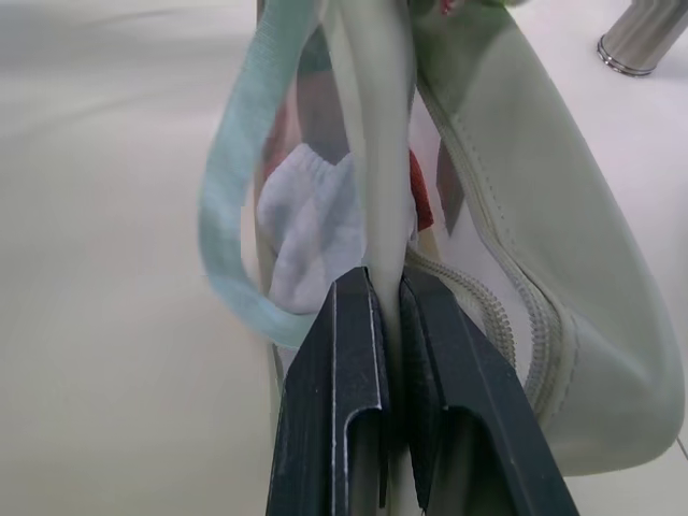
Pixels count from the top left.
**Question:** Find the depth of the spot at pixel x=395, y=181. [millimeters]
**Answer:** It's 89 millimeters away.

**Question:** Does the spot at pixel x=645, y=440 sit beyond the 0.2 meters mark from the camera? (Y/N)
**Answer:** N.

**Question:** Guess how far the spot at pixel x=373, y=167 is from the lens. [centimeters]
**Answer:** Its depth is about 9.0 centimeters.

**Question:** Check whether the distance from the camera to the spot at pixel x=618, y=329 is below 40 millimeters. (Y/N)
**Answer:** N.

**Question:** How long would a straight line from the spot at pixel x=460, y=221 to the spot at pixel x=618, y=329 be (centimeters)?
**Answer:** approx 4.6 centimeters

